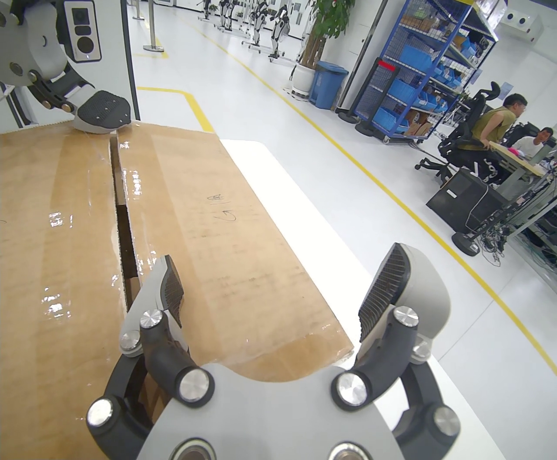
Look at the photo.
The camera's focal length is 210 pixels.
[request] Check: the surface at column 267, row 133 nearer than 100 centimetres to camera? Reply YES or NO.
[reply] NO
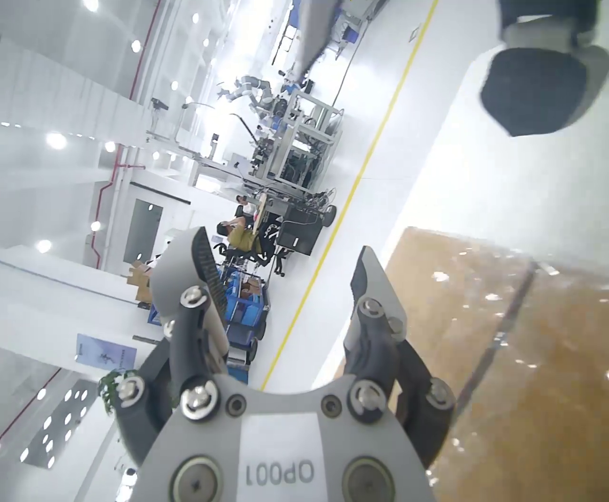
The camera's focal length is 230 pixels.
[request] Check: the surface at column 495, row 134 nearer than 50 centimetres to camera? Reply YES or NO.
[reply] YES
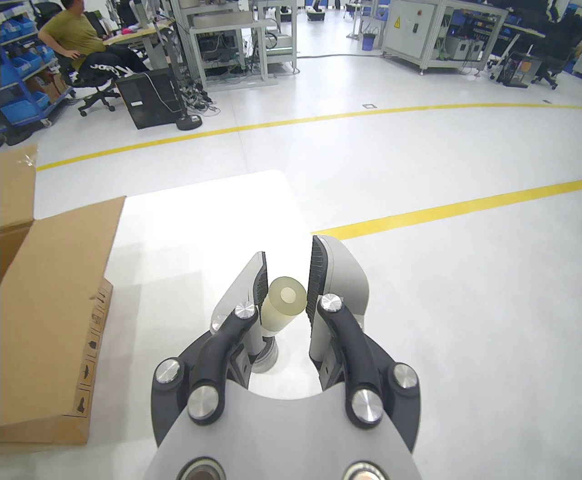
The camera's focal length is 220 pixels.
[request] Check: the surface at column 227, row 117 nearer than 90 centimetres to camera? Reply YES or NO.
[reply] NO
